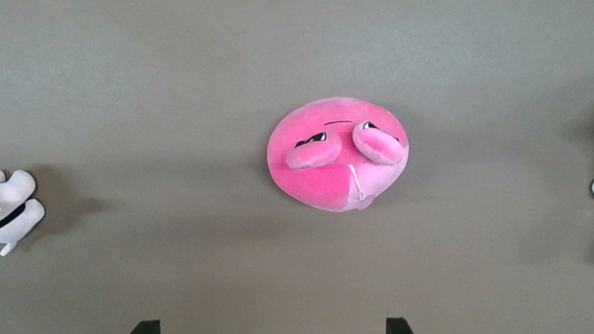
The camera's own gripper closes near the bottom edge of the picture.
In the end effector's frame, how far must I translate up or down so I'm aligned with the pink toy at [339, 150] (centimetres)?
7.0 cm up
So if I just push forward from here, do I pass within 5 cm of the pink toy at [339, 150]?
No
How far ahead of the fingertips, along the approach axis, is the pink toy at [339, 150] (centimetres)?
24.9 cm
